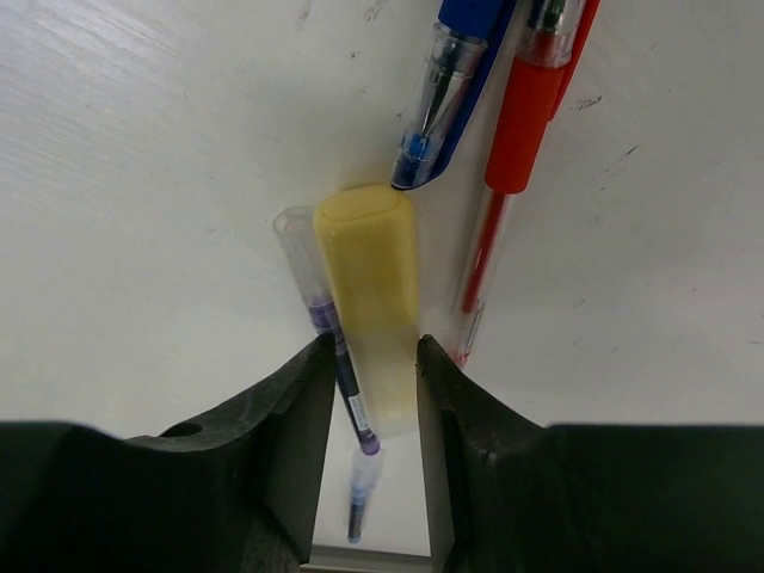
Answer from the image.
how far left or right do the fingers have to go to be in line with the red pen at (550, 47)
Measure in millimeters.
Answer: About 36 mm to the right, I think.
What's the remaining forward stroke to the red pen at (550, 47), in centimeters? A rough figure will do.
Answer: Approximately 1 cm.
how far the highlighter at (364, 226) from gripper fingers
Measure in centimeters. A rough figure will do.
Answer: Close to 5 cm.
